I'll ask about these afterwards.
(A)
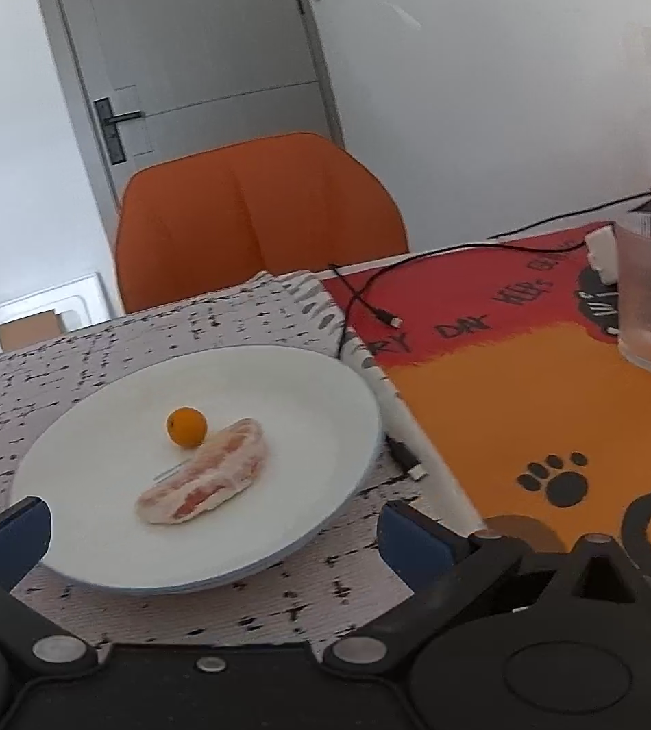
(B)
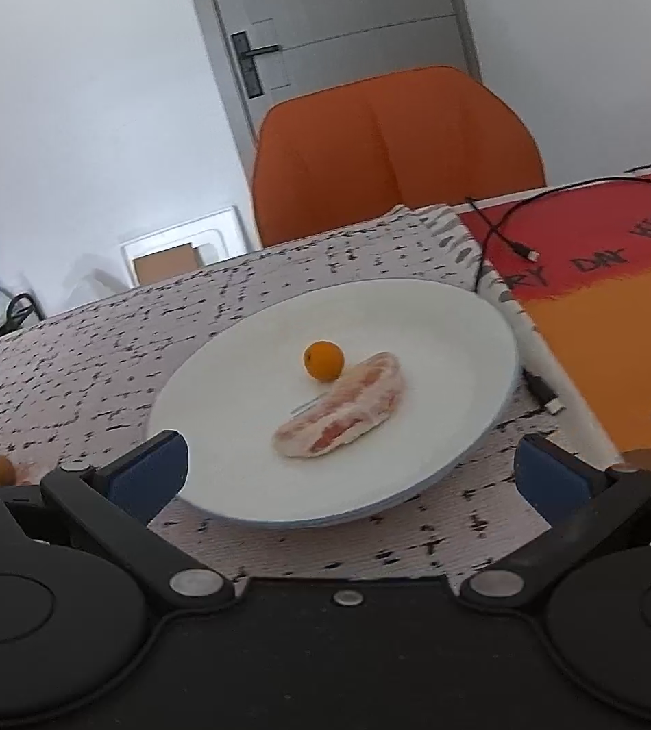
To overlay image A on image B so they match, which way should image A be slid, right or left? right
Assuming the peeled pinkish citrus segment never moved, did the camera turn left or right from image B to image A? right
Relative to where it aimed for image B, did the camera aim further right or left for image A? right
